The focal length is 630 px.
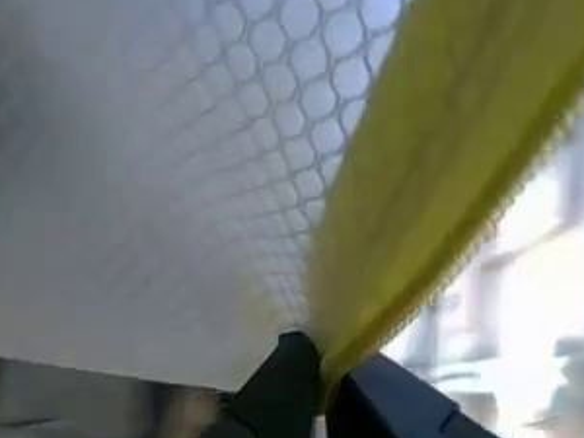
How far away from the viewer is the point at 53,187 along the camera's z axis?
15.2cm

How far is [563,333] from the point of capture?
12.171 feet

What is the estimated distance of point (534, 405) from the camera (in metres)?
3.701

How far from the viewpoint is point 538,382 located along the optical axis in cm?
374.8

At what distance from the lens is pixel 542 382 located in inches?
146.33

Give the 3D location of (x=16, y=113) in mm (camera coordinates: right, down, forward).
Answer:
(-65, -25, 146)

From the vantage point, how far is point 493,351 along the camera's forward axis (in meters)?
4.090

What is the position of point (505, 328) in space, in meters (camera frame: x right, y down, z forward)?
(1.373, 0.709, 4.084)

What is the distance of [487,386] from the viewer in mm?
4045

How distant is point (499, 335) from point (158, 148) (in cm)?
424.6

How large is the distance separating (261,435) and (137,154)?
0.309 ft

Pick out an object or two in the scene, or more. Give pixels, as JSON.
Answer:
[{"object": "yellow-green border strip", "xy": [390, 271]}]

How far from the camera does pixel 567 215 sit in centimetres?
391.3
